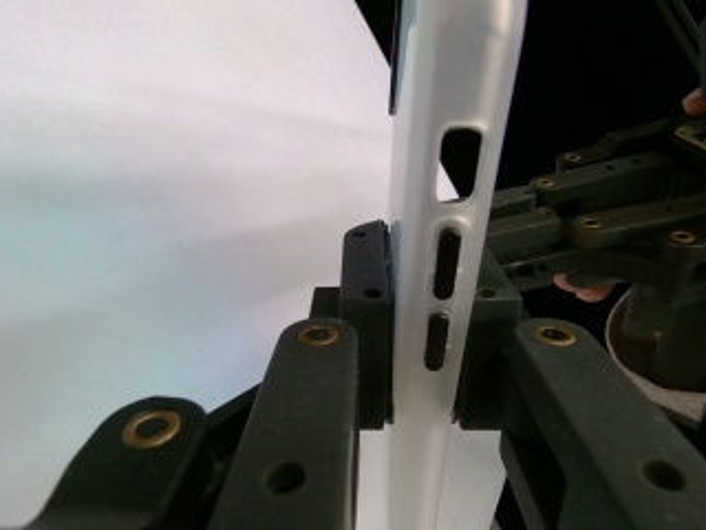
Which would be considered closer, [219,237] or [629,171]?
[629,171]

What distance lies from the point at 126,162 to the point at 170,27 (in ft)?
0.332

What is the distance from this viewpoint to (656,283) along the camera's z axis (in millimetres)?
128

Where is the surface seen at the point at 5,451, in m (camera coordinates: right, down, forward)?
(-0.086, 0.046, 0.122)

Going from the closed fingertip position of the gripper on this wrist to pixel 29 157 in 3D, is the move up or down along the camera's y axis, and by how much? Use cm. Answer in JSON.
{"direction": "up", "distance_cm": 3.7}

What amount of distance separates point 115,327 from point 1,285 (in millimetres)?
33

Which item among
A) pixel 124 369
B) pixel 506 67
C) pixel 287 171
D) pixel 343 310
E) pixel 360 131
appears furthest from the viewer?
pixel 360 131

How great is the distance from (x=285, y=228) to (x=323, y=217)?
0.132 feet

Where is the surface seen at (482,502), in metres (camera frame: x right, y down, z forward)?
(0.079, 0.145, 0.287)

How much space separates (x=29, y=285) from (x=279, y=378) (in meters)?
0.115

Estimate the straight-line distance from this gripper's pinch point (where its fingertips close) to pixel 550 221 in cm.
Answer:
5.4

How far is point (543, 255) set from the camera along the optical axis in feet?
0.451

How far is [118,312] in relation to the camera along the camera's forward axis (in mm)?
162

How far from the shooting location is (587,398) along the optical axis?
0.060 m

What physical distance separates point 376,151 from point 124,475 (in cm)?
36.3

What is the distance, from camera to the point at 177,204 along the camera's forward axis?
0.664 feet

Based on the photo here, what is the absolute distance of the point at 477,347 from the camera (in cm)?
8.4

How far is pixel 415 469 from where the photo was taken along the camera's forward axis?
0.095 m

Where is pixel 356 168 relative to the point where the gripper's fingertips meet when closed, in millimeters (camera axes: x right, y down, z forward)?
(-12, -72, 239)

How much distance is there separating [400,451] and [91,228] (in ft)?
0.434

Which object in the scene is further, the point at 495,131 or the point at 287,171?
the point at 287,171

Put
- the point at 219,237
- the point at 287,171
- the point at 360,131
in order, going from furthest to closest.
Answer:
the point at 360,131, the point at 287,171, the point at 219,237

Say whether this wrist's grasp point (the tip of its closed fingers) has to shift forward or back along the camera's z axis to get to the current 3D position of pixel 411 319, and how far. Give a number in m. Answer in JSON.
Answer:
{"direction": "back", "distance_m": 0.032}

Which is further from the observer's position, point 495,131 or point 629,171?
point 629,171

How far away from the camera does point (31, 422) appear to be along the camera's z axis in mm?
129

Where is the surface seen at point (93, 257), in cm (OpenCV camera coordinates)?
(-8.6, -0.3, 16.3)

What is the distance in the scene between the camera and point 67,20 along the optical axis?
198 millimetres
